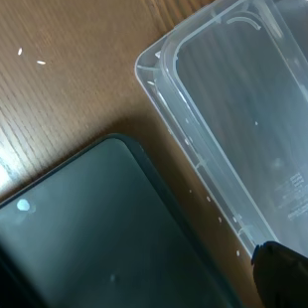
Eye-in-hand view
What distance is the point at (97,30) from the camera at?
about 28.9 cm
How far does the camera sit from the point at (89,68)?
about 29.4 cm
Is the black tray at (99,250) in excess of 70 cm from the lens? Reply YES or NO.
NO
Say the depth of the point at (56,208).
about 31.0 cm
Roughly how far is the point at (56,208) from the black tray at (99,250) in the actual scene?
about 6.3 cm
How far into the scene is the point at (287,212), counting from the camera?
about 35.8 cm
